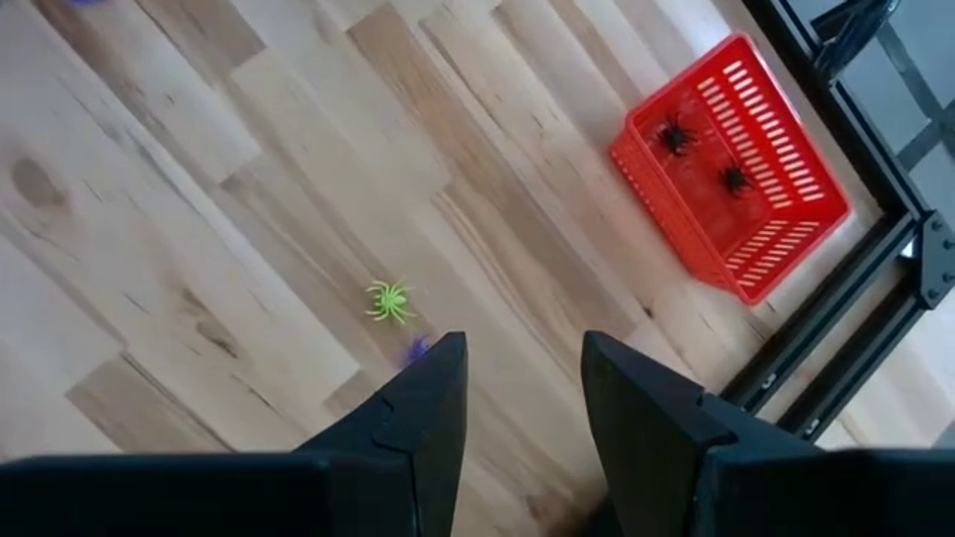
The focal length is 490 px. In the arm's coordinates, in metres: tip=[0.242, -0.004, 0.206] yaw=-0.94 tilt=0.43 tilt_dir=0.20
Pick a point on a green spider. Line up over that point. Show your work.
Green spider: at (390, 303)
Where the gripper would land: (439, 305)
Gap right in the picture ≈ -0.033 m
Gap up in the picture ≈ 0.001 m
Picture right, in the arm's axes = (cos(yaw), sin(yaw)) = (cos(-0.94), sin(-0.94)) = (0.590, -0.808)
Picture up, in the arm's axes = (-sin(yaw), cos(yaw)) = (0.808, 0.590)
Move = gap right · picture right + gap up · picture up = -0.033 · (0.590, -0.808) + 0.001 · (0.808, 0.590) = (-0.019, 0.027) m
Goal = tip + move = (0.242, -0.004) + (-0.019, 0.027) = (0.223, 0.023) m
Distance to move = √((-0.019)² + 0.027²) = 0.033 m
Lined up before the move (within 0.02 m)? 0.033 ≥ 0.02, so no
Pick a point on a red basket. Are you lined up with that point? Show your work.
Red basket: at (740, 161)
Where the gripper would land: (439, 305)
Gap right in the picture ≈ 0.237 m
Gap up in the picture ≈ 0.111 m
Picture right, in the arm's axes = (cos(yaw), sin(yaw)) = (cos(-0.94), sin(-0.94)) = (0.590, -0.808)
Picture up, in the arm's axes = (-sin(yaw), cos(yaw)) = (0.808, 0.590)
Move = gap right · picture right + gap up · picture up = 0.237 · (0.590, -0.808) + 0.111 · (0.808, 0.590) = (0.230, -0.126) m
Goal = tip + move = (0.242, -0.004) + (0.230, -0.126) = (0.472, -0.130) m
Distance to move = √(0.230² + (-0.126)²) = 0.262 m
Lined up (within 0.02 m)? 0.262 ≥ 0.02, so no
